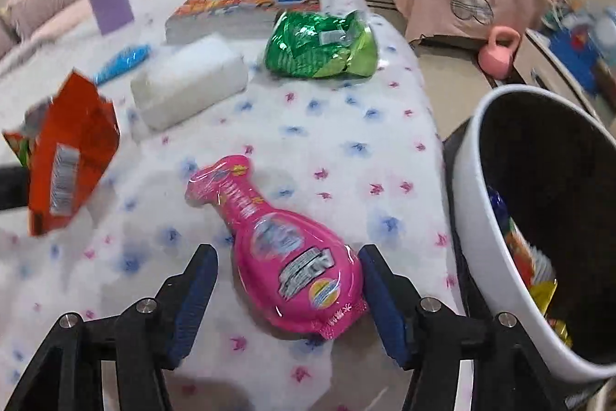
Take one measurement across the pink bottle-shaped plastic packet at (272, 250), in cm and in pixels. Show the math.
True size ≈ 3.9 cm
Endpoints: (241, 285), (305, 216)
Size in the image = sqrt((305 - 241)^2 + (285 - 216)^2) = 94 px
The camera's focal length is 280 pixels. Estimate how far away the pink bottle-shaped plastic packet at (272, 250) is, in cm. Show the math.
Distance = focal length * true size / size in the image = 280 * 3.9 / 94 = 11.6 cm
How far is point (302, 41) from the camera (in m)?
0.183
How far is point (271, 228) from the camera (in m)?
0.115
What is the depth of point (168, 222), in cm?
13.6
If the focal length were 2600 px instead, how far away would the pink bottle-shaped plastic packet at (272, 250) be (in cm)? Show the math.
Distance = focal length * true size / size in the image = 2600 * 3.9 / 94 = 107.9 cm
